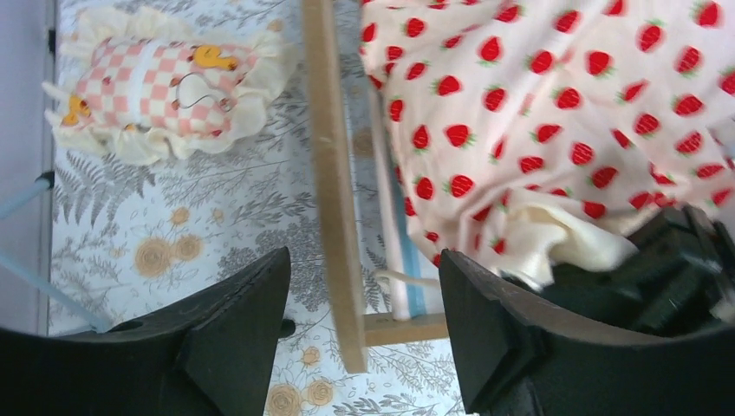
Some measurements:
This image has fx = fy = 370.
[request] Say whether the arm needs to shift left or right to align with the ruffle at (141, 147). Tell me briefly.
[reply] Easy: left.
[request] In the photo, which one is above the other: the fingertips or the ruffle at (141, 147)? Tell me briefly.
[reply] The ruffle at (141, 147) appears above the fingertips in the photo.
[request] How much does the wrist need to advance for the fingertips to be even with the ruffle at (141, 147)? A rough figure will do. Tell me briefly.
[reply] Around 23cm to go.
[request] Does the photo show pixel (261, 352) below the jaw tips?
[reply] Yes.
